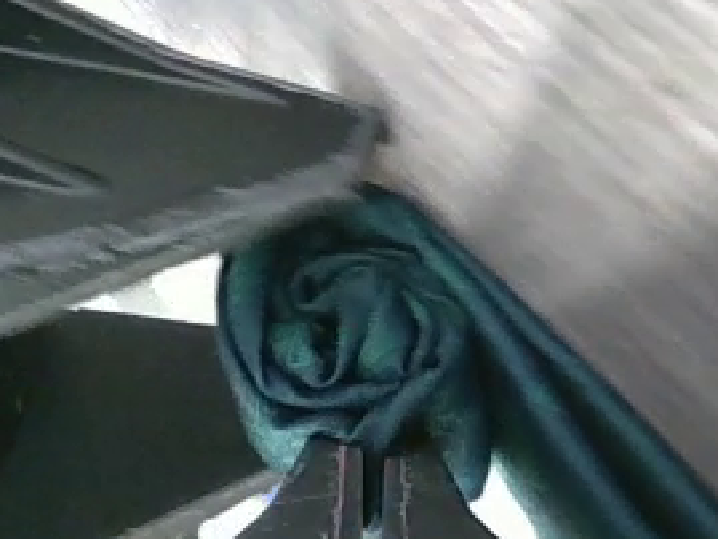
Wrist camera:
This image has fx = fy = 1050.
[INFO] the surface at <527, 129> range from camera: 11.0 cm
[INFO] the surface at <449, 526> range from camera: 9.9 cm
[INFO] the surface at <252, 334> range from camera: 14.7 cm
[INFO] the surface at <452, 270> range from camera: 13.8 cm
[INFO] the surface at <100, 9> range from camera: 24.4 cm
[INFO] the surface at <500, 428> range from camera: 14.4 cm
